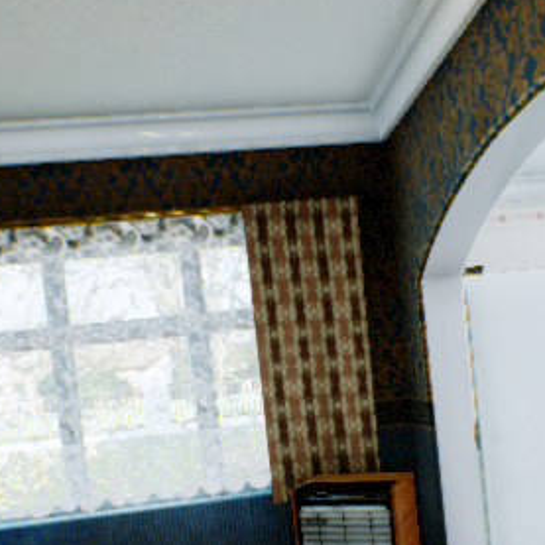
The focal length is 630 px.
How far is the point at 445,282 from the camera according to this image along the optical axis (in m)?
3.85

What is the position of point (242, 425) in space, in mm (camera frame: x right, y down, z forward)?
(-869, 4717, 18609)

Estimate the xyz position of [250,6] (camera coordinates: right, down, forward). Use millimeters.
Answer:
(-85, -1148, 3082)

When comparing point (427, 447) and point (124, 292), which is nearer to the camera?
point (427, 447)

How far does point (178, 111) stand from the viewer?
4.11m

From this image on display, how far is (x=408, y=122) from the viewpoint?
3.85 m

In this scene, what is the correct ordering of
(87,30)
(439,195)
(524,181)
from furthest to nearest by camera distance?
1. (524,181)
2. (439,195)
3. (87,30)

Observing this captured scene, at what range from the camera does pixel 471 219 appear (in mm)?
3448

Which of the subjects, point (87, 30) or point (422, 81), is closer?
point (87, 30)

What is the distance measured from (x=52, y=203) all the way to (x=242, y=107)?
4.35 feet

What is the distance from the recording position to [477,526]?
11.9 ft

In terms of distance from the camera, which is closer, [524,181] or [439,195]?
[439,195]

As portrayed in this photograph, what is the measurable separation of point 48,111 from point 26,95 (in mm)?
225

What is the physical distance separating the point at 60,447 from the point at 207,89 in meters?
17.9

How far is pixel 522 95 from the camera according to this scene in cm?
248

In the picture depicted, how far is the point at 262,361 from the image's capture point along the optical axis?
395cm

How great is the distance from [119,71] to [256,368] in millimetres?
73167

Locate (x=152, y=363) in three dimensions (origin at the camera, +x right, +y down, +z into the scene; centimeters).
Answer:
(-1381, 1093, 7315)

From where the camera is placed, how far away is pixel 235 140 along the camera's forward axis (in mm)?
4226

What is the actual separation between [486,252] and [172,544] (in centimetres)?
425

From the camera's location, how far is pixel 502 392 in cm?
386

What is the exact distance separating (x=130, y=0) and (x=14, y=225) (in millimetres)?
1628

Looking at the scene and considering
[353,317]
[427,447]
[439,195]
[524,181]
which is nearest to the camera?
[439,195]
